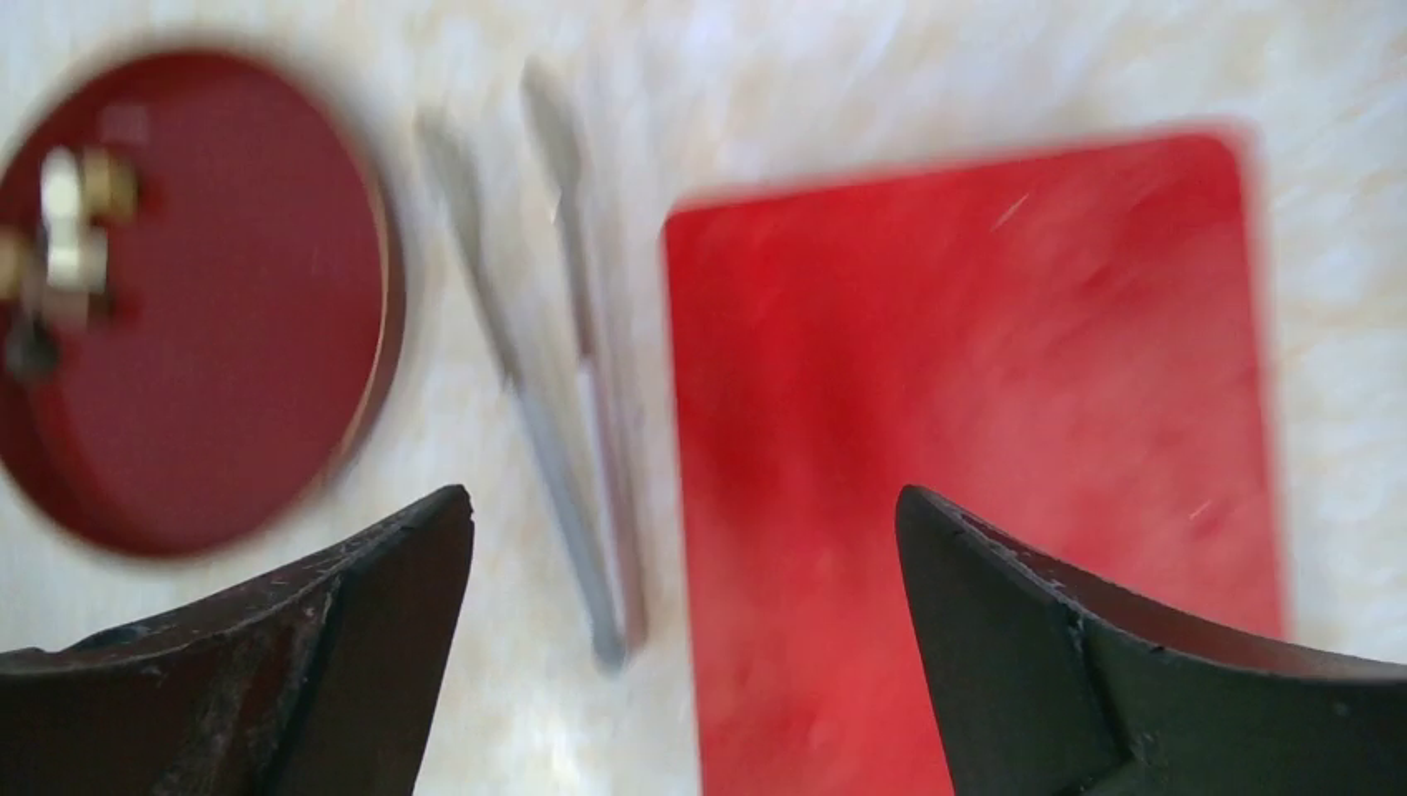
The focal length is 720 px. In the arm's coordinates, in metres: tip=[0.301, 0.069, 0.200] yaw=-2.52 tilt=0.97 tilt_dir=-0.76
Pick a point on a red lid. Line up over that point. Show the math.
Red lid: at (208, 402)
Going straight down, the gripper lands at: (775, 481)
Offset right in the picture ≈ -0.345 m
Offset up in the picture ≈ 0.039 m
Picture right, in the arm's axes = (cos(yaw), sin(yaw)) = (cos(-2.52), sin(-2.52)) = (-0.813, -0.582)
Picture up, in the arm's axes = (-sin(yaw), cos(yaw)) = (0.582, -0.813)
Move = offset right × picture right + offset up × picture up = -0.345 × (-0.813, -0.582) + 0.039 × (0.582, -0.813) = (0.303, 0.169) m
New position = tip + move = (0.301, 0.069) + (0.303, 0.169) = (0.604, 0.238) m
Distance to move = √(0.303² + 0.169²) = 0.347 m
Lined up before moving (within 0.02 m)? 0.347 ≥ 0.02, so no
